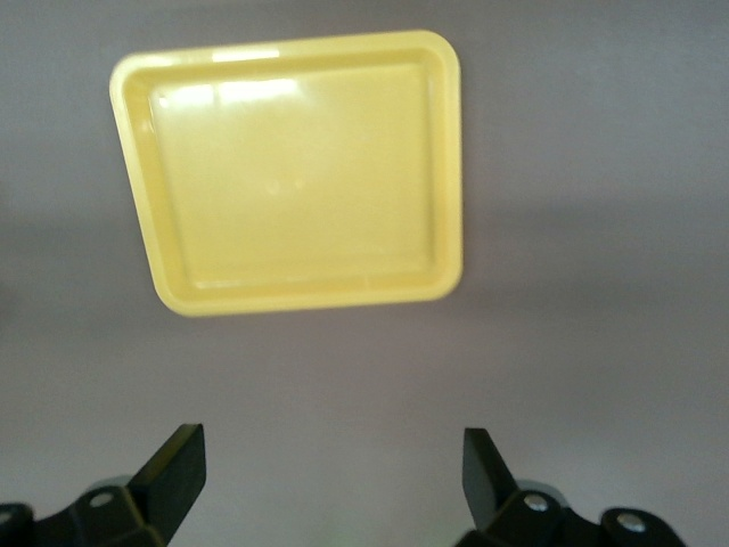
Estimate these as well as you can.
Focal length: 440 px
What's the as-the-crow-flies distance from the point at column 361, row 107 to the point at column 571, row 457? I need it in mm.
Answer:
It's about 512 millimeters.
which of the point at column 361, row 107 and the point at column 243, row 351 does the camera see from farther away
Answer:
That would be the point at column 243, row 351.
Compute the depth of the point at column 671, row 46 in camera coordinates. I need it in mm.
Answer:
Somewhere near 430 millimeters.
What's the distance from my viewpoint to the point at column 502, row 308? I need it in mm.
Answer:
It's 514 millimeters away.
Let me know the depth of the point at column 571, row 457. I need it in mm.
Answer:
The point at column 571, row 457 sits about 578 millimeters away.
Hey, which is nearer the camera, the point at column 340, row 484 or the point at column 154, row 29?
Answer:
The closer one is the point at column 154, row 29.
